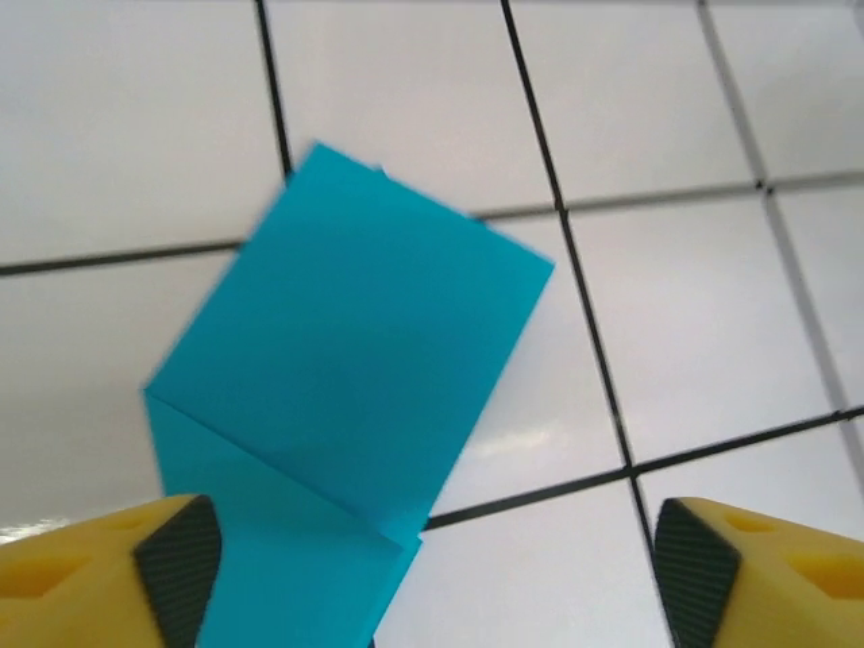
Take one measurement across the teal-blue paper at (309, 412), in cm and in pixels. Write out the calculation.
Real span ≈ 14.4 cm
Edges: (205, 622), (419, 195)
Span in pixels = sqrt((419 - 205)^2 + (622 - 195)^2) = 478 px
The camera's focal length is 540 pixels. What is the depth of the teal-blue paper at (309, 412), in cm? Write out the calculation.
Depth = focal length * real span / span in pixels = 540 * 14.4 / 478 = 16.3 cm
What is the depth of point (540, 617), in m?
0.170
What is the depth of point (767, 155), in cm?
23.6
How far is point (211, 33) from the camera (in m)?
0.191
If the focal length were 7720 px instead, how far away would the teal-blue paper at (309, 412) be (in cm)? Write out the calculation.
Depth = focal length * real span / span in pixels = 7720 * 14.4 / 478 = 232.6 cm
